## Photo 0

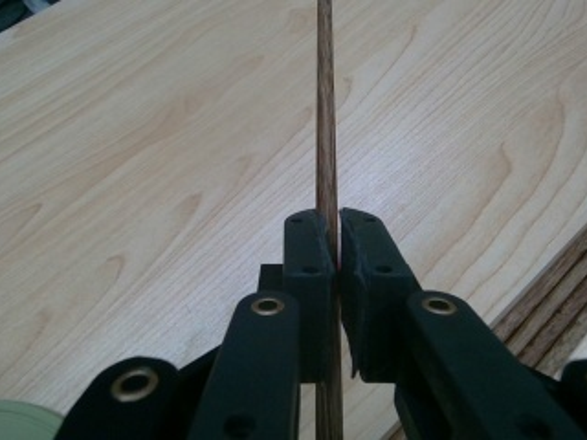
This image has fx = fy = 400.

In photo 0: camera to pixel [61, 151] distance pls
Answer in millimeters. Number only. 238
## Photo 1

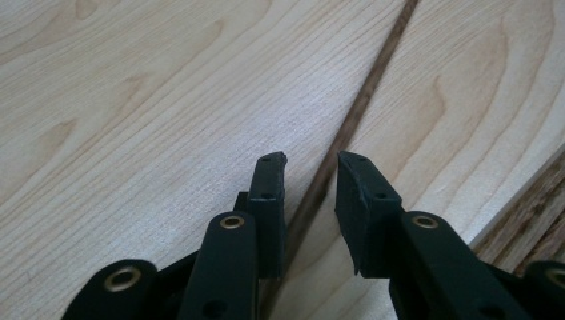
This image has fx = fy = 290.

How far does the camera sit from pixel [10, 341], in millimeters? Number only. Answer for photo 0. 183
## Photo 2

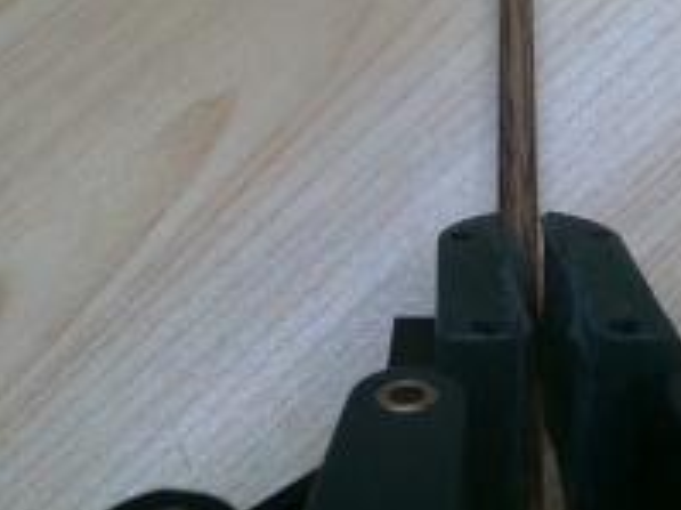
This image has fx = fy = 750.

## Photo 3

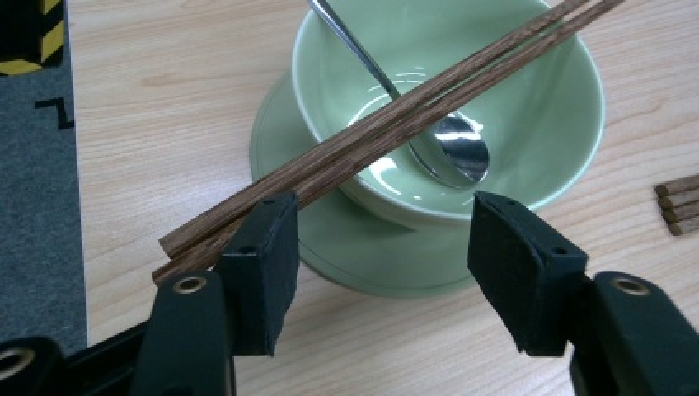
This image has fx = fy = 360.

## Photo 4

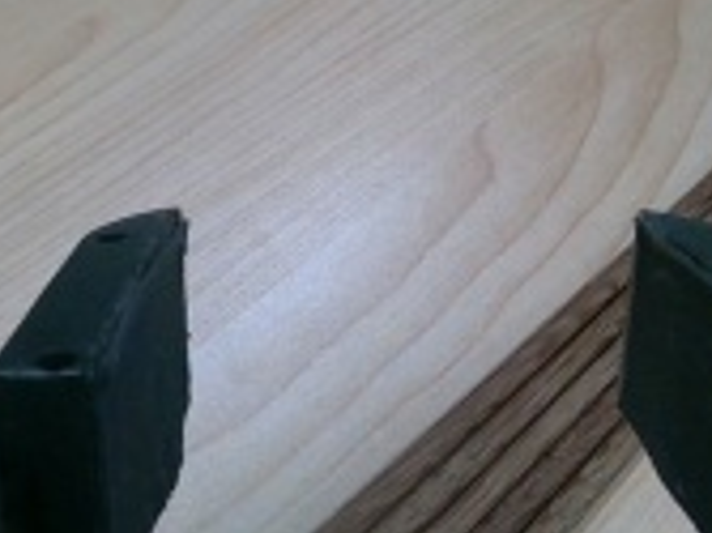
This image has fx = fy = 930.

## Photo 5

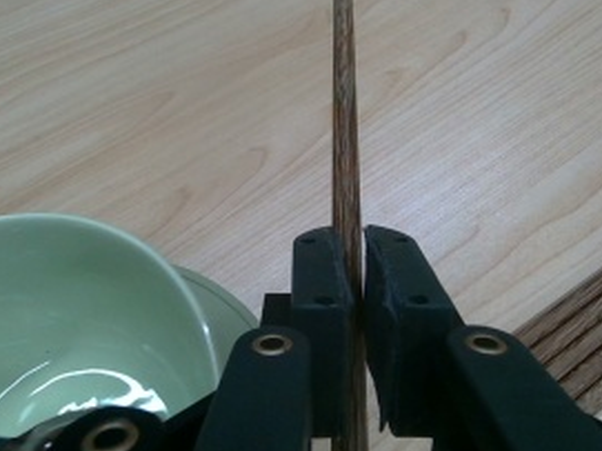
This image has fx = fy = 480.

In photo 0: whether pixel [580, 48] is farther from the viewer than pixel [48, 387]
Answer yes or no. yes
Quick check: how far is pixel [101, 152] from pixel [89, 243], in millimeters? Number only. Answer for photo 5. 119
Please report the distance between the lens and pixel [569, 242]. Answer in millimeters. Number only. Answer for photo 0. 181
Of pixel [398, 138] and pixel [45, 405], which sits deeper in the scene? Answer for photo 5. pixel [398, 138]
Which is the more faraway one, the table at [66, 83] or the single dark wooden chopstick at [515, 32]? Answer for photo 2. table
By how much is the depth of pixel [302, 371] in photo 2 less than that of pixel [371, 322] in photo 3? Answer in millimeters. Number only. 47
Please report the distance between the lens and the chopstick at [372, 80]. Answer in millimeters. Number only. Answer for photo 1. 131
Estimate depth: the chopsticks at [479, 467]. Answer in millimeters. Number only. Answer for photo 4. 183
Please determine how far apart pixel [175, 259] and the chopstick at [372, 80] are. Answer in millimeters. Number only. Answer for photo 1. 111
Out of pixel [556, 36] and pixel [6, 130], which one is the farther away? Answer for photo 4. pixel [556, 36]
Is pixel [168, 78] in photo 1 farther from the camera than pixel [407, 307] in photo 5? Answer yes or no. yes
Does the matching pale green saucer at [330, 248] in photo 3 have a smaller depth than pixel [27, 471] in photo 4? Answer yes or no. no
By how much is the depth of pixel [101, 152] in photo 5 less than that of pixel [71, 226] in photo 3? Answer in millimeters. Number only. 551
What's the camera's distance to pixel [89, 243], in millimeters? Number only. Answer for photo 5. 135
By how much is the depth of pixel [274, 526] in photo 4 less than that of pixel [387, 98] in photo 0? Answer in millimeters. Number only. 58
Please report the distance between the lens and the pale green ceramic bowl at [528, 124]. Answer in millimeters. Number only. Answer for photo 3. 170
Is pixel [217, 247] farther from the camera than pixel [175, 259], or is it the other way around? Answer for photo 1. pixel [175, 259]
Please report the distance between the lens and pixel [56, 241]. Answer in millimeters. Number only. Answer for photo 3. 776
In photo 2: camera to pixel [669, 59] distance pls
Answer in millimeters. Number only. 119
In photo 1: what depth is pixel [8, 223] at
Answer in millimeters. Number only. 109
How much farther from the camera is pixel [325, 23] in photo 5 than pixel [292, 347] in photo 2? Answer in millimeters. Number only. 160
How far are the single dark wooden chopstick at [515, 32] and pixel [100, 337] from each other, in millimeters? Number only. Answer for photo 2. 87
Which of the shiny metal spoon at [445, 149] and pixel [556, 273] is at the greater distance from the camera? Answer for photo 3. shiny metal spoon at [445, 149]
